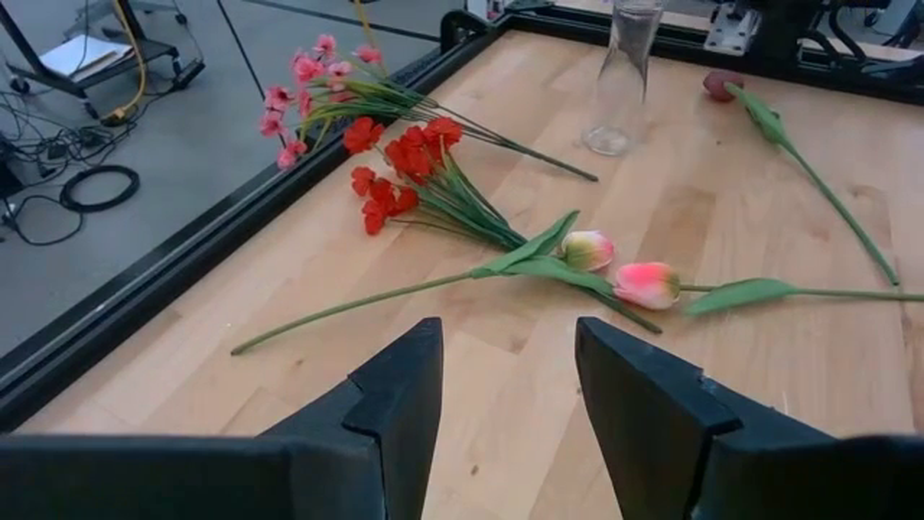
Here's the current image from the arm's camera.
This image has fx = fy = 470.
1. Along the viewing direction, how far away is the pink tulip bud seen at (646, 280) (inches)?
13.0 inches
2. Let's figure out how wide the pink tulip bud seen at (646, 280) is. (Unit: inches)
1.2 inches
3. Along its longest axis, how long is the pink tulip bud seen at (646, 280) (inches)?
1.8 inches
